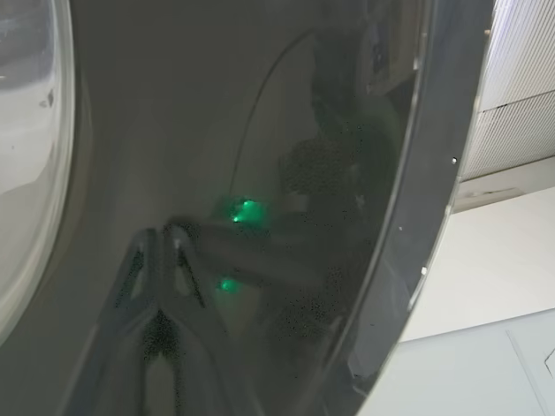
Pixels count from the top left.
From the viewpoint of this photo, the point at column 483, row 413 is 1.27 m away.
From the viewpoint of this photo, the point at column 508, row 414 is 1.26 m away.
Between the point at column 481, row 360 and the point at column 483, row 413, the distance is 0.13 m.
